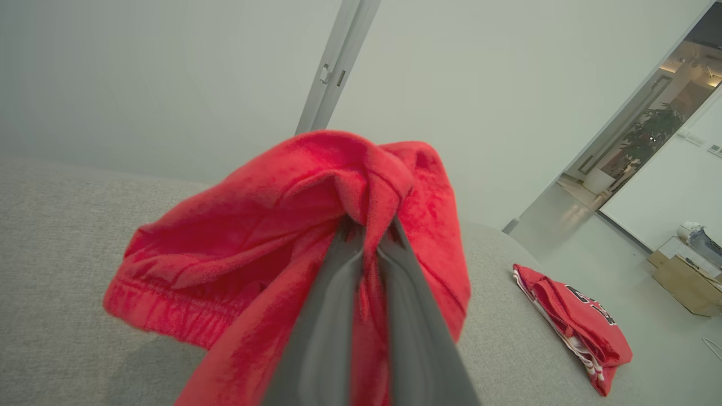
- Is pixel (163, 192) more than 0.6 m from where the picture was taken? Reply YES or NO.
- NO
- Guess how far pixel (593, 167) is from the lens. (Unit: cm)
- 410.0 cm
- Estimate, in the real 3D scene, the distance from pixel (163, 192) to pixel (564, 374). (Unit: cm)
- 53.3 cm
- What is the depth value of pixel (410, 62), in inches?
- 24.6 in
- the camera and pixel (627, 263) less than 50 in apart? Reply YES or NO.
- NO
